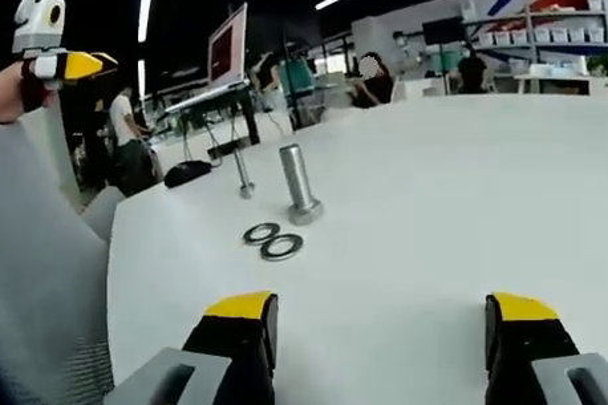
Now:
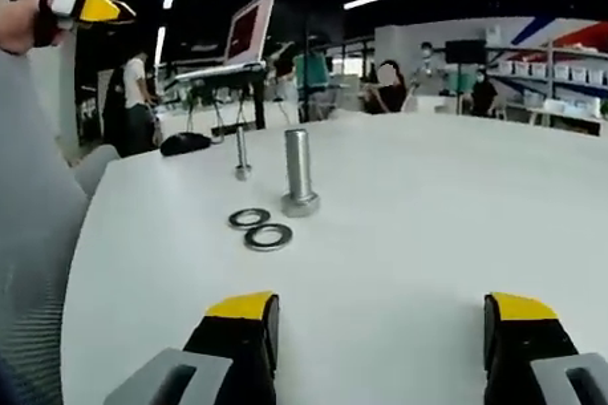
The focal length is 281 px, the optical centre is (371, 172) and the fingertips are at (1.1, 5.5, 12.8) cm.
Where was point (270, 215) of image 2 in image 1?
[280, 227]
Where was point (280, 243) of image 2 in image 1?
[292, 251]
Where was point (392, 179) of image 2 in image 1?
[386, 175]
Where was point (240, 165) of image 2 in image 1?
[244, 185]
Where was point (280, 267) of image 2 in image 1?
[293, 274]
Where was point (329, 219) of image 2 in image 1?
[333, 223]
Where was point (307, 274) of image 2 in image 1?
[318, 276]
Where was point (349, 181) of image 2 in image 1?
[347, 183]
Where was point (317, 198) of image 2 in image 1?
[320, 204]
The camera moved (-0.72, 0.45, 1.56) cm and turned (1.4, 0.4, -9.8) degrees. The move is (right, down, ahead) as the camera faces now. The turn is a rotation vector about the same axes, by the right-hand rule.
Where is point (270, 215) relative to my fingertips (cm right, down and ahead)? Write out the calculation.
In image 1: (280, 227)
Lens distortion: small
Corrected for the turn = (280, 227) rotated by (-1.4, -0.4, 9.8) degrees = (269, 218)
Disparity in y = 218 - 215 = 3 px, too small to triangulate
Estimated depth: about 20.9 cm
Right of the camera: about -7.9 cm
Down from the camera: about 3.4 cm
From the fingertips = (right, down, depth) - fingertips = (-7.9, 3.4, 20.9) - (1.1, 5.5, 12.8) = (-9.0, -2.1, 8.1) cm
Between the fingers? no
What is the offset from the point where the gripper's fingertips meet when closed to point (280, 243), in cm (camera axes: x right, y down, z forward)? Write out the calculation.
In image 1: (292, 251)
Lens distortion: small
Corrected for the turn = (292, 251) rotated by (-1.4, -0.4, 9.8) degrees = (276, 244)
Disparity in x = 276 - 280 = -4 px, too small to triangulate
Estimated depth: about 16.5 cm
Right of the camera: about -5.7 cm
Down from the camera: about 4.4 cm
From the fingertips = (right, down, depth) - fingertips = (-5.7, 4.4, 16.5) - (1.1, 5.5, 12.8) = (-6.8, -1.1, 3.7) cm
Between the fingers? no
